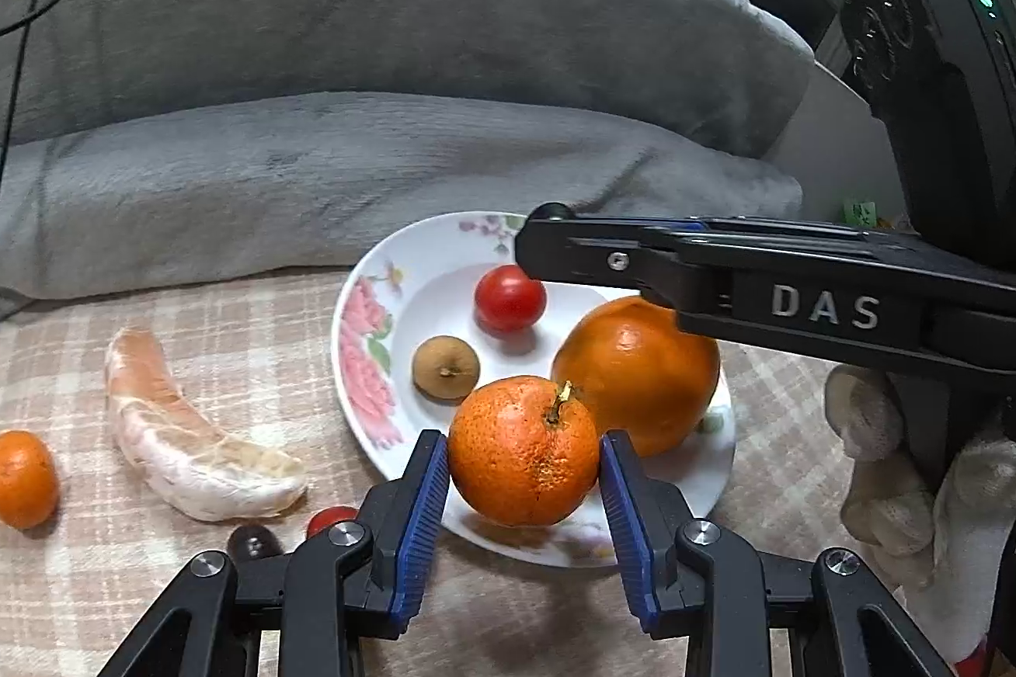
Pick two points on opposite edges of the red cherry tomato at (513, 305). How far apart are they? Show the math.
Physical size ≈ 3.2 cm
Endpoints: (479, 281), (536, 321)
Apparent size = sqrt((536 - 479)^2 + (321 - 281)^2) = 70 px
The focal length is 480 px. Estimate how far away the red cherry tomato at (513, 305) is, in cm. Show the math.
Distance from the camera = focal length * physical size / apparent size = 480 * 3.2 / 70 = 21.9 cm
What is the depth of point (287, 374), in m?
0.181
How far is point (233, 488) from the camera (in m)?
0.122
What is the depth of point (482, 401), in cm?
11.8
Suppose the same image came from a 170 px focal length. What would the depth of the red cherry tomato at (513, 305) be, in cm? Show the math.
Distance from the camera = focal length * physical size / apparent size = 170 * 3.2 / 70 = 7.8 cm
